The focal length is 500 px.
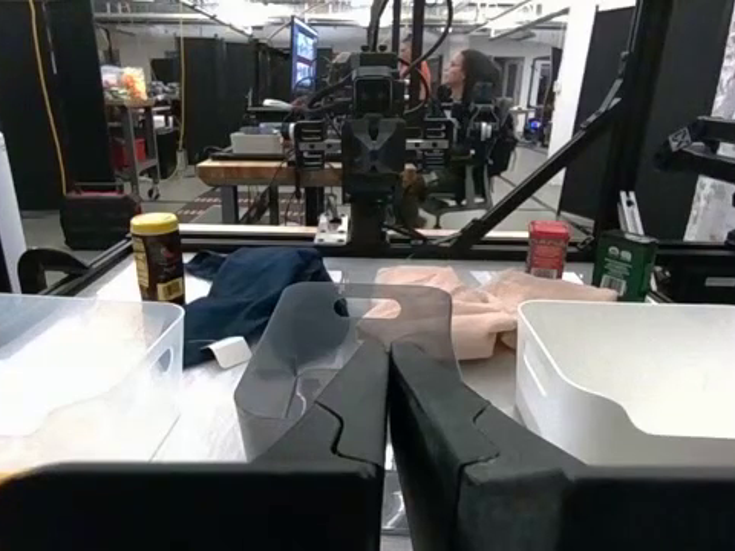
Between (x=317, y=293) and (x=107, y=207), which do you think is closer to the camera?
(x=317, y=293)

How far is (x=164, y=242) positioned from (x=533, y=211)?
424.8 cm

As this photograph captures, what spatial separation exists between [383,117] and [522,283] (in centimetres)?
25.1

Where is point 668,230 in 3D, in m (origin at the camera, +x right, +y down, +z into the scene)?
(1.684, -0.253, 2.841)

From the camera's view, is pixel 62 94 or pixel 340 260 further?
pixel 62 94

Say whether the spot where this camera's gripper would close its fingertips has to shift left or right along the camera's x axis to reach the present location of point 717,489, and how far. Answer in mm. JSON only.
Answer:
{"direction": "right", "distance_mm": 19}

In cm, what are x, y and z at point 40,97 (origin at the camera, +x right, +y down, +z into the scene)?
(-241.2, -131.6, 352.5)

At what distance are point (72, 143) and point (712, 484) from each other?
4.364 m

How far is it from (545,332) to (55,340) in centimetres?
40.5

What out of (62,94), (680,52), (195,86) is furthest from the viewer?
(195,86)

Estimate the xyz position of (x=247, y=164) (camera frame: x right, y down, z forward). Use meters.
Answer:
(-0.458, -0.420, 1.863)

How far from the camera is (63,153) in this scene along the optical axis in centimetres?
364.8

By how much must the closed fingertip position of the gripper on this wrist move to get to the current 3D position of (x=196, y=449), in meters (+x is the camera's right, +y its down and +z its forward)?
(-0.126, 0.102, 0.232)

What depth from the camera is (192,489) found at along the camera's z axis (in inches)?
1.28

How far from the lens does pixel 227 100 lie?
4.376m

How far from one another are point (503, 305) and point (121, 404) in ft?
1.217

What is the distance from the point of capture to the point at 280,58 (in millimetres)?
3385

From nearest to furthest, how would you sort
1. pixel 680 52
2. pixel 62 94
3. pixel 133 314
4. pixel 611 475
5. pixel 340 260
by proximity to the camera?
pixel 611 475 < pixel 133 314 < pixel 340 260 < pixel 680 52 < pixel 62 94

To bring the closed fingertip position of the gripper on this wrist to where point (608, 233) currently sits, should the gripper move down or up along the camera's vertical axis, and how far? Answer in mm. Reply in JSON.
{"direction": "up", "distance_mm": 73}

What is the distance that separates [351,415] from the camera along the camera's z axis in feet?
0.227

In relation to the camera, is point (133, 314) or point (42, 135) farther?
point (42, 135)

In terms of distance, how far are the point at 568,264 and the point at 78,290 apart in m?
0.704

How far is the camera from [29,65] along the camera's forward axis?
11.314 feet

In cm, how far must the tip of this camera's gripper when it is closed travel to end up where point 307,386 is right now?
32.5

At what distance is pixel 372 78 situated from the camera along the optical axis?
1.864 ft

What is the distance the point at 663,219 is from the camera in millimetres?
2859

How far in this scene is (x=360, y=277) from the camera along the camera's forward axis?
27.19 inches
